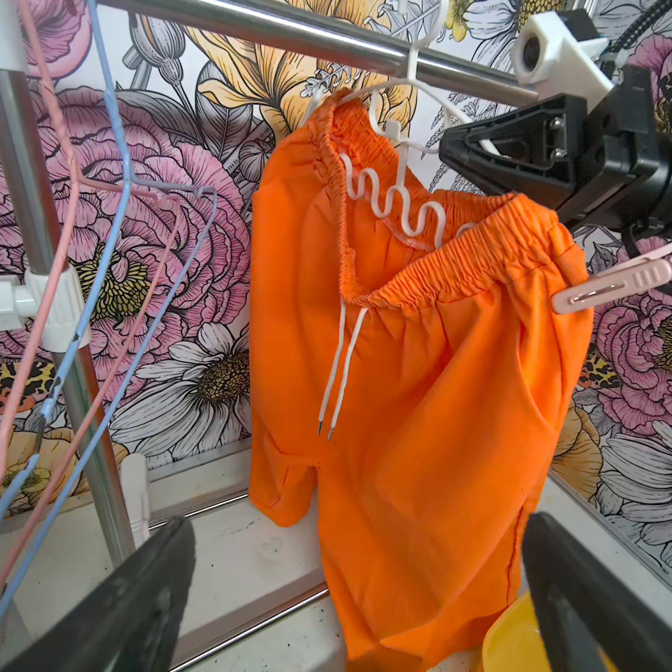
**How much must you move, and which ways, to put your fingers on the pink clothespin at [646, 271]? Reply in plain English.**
Go 144 mm to the right, 24 mm up and 121 mm forward.

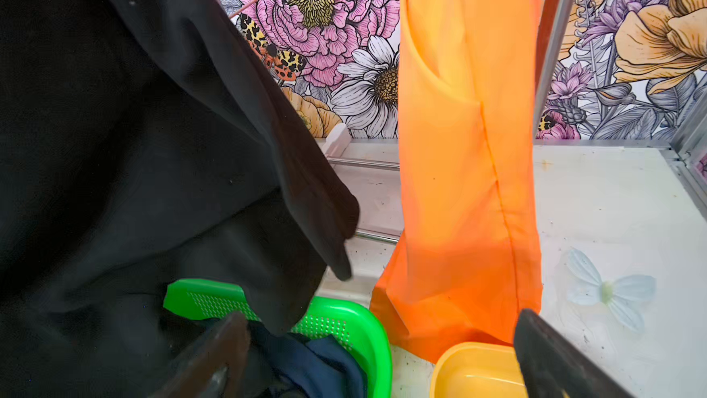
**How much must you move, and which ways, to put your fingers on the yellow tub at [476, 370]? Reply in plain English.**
Go 113 mm to the right, 255 mm down and 125 mm forward.

